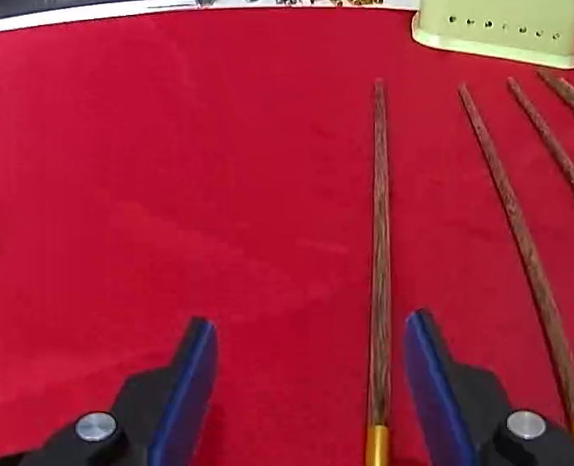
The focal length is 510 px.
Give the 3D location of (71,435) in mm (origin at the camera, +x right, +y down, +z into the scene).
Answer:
(-35, 33, 73)

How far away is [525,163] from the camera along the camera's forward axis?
0.836 feet

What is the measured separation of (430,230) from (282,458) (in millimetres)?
120

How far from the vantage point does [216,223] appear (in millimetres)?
223

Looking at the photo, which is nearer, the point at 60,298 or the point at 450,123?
the point at 60,298

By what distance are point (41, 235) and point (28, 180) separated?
50 millimetres

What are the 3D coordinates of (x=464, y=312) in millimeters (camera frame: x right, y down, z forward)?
(66, 30, 184)

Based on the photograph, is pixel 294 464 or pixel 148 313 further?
pixel 148 313

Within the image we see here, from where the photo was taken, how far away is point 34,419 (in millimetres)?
150

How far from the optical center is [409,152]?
0.859 ft

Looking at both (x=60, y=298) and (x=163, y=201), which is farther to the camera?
(x=163, y=201)

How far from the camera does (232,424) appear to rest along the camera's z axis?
15.3cm

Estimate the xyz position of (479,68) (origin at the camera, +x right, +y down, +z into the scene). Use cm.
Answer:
(14.1, -12.0, 34.4)

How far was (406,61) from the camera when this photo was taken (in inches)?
13.75

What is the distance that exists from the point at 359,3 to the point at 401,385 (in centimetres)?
40.6

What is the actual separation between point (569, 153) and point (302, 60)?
0.626 ft

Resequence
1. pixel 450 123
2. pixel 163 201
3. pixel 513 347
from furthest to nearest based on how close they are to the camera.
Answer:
pixel 450 123, pixel 163 201, pixel 513 347

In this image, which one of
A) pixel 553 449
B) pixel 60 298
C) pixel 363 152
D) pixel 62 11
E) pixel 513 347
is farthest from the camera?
pixel 62 11

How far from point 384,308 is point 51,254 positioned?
5.62 inches

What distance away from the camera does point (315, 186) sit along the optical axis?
9.49 inches

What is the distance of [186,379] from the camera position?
94 mm

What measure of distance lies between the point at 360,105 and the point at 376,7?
21.6 cm

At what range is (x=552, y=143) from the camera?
10.31 inches
